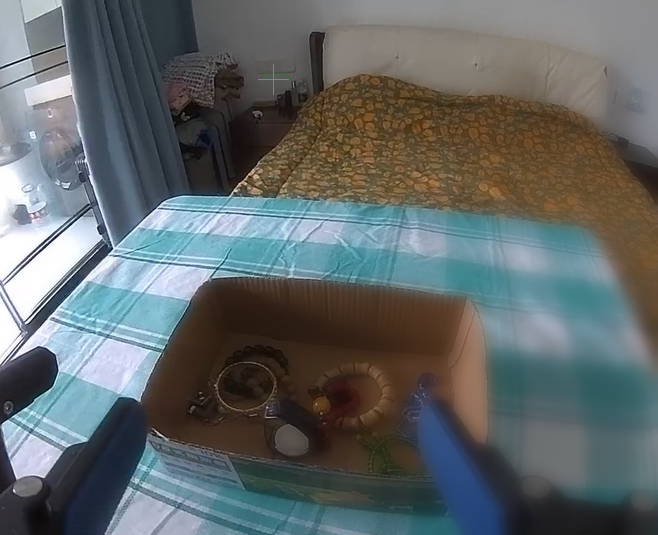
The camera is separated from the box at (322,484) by 0.30 meters.
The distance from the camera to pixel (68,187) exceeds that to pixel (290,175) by 0.63 meters.
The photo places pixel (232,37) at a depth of 2.32 meters.
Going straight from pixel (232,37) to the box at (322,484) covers 2.69 meters.
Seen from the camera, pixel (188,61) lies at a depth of 2.25 meters.
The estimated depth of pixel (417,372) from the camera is 0.45 meters.
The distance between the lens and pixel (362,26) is 2.07 meters.
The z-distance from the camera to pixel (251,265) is 0.63 meters.
